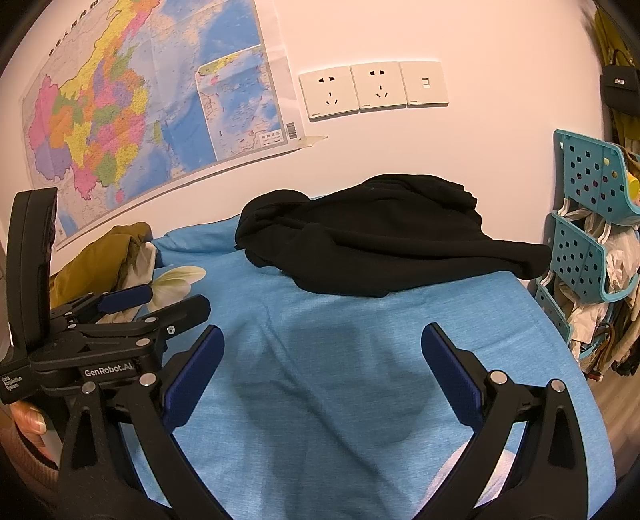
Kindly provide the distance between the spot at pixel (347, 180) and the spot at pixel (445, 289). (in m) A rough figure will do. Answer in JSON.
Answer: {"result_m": 0.26}
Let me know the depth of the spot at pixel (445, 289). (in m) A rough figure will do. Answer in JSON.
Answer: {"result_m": 0.22}
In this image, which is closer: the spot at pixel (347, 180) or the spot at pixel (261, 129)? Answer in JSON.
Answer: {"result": "spot at pixel (261, 129)"}
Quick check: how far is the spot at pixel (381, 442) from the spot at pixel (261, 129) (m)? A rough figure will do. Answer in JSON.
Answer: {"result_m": 0.42}
